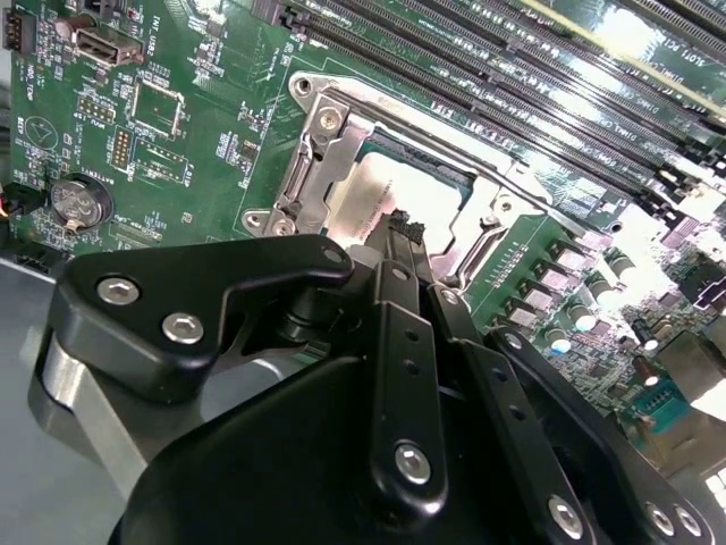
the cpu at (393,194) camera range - 16.0 cm
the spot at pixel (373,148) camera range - 15.4 cm
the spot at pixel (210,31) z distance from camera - 14.4 cm
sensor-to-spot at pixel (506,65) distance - 14.0 cm
